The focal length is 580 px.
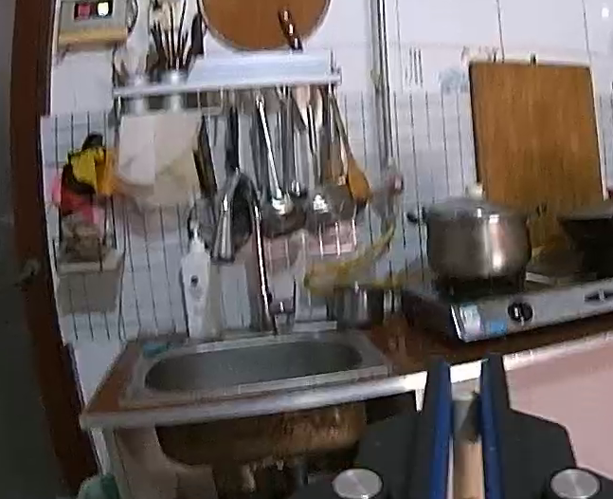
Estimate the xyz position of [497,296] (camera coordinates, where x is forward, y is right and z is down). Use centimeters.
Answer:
(115.6, 39.1, 9.9)

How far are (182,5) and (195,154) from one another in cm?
41.9

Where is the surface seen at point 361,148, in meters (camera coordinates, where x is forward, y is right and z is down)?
(1.557, 0.145, -0.271)

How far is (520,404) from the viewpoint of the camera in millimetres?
1124

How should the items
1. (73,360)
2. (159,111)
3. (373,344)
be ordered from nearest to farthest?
1. (373,344)
2. (159,111)
3. (73,360)

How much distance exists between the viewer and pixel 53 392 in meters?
1.50

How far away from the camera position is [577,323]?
114.7 centimetres

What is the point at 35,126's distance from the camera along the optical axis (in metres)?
1.44

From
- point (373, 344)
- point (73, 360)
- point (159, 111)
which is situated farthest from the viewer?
point (73, 360)

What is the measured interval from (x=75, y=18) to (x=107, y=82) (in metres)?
0.20

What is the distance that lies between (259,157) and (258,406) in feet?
2.22

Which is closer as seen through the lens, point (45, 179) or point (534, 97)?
point (45, 179)

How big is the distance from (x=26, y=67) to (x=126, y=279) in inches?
25.11

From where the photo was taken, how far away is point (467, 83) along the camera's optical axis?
1.60m

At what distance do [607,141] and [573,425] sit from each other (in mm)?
998

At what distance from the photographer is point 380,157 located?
5.114 feet

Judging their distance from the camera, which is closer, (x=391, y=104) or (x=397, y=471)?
(x=397, y=471)

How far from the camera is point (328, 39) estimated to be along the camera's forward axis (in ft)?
5.03

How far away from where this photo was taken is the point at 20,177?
4.753 ft

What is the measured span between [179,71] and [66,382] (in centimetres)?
87.4

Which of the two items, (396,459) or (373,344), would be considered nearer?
(396,459)

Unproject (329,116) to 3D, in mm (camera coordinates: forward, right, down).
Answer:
(1506, 53, -346)

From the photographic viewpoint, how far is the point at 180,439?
1.07 meters
